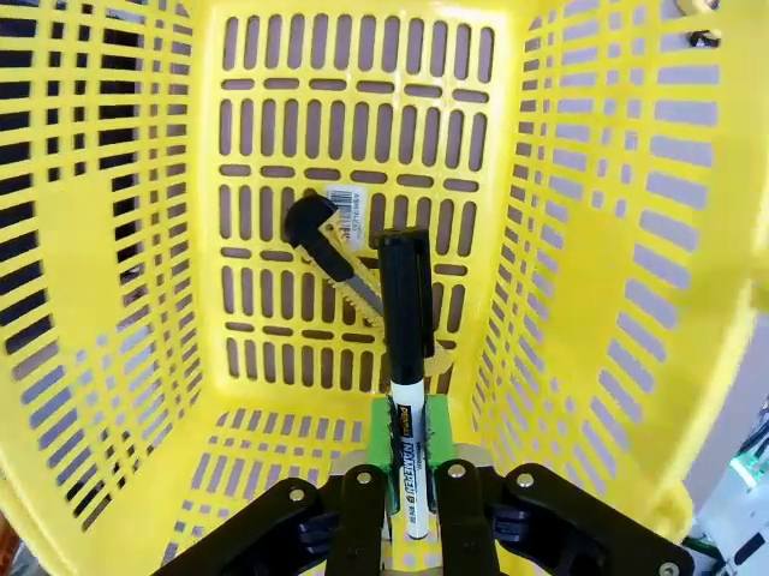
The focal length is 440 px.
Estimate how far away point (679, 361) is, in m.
0.105
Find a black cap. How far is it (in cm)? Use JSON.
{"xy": [404, 249], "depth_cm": 12.3}
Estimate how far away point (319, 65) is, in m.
0.229
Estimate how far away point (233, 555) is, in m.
0.076
